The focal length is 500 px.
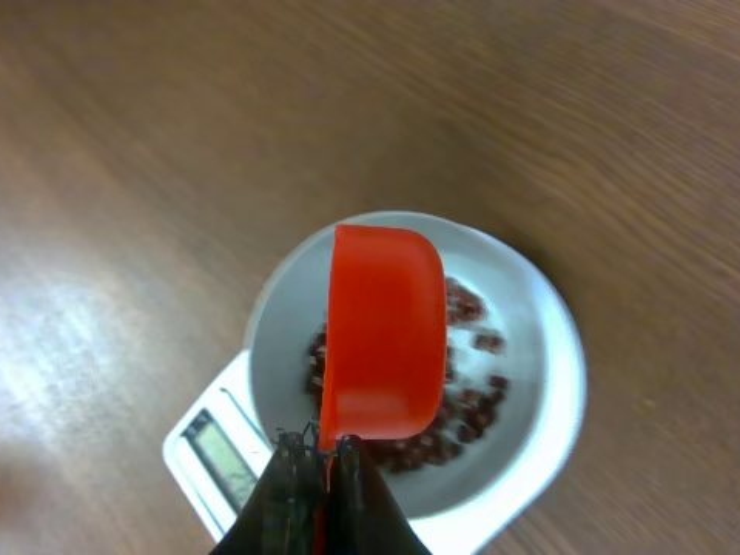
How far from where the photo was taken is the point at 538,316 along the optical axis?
191 mm

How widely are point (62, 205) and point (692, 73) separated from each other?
1.424 feet

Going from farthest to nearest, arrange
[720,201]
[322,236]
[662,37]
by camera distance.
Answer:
[662,37]
[720,201]
[322,236]

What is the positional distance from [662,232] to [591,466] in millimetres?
121

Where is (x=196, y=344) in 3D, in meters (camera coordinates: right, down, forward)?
(-0.113, 0.044, 0.318)

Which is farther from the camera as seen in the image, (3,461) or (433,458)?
(3,461)

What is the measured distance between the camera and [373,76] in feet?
1.084

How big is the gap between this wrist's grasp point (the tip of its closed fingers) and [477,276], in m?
0.146

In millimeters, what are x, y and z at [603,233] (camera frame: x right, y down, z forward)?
(120, -23, 268)

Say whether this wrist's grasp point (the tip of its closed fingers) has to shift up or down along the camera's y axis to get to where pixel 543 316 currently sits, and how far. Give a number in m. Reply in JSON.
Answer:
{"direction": "up", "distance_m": 0.020}

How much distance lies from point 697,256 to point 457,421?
0.144 meters

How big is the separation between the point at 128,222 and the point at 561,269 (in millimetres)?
296

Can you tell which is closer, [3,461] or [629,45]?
[629,45]

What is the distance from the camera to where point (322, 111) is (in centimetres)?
33.5

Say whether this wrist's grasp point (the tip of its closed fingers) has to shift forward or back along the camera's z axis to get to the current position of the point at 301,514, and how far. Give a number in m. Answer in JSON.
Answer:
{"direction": "back", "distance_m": 0.030}

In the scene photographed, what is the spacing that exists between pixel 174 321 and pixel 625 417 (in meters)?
0.267

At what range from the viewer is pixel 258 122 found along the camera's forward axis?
0.348 metres

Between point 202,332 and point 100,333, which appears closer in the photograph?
point 202,332

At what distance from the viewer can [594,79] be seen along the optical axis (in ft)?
0.949

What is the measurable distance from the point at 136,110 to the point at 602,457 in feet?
1.292

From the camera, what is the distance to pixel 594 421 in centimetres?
24.8

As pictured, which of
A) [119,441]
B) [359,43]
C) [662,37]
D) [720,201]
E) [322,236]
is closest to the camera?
[322,236]

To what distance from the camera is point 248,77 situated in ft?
1.181

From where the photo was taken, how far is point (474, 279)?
22.8 cm

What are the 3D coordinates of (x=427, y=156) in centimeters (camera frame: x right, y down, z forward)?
(3.4, -7.3, 30.6)

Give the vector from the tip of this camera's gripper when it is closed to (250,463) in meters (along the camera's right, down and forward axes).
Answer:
(-0.058, 0.067, 0.174)

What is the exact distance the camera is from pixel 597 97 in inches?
11.26
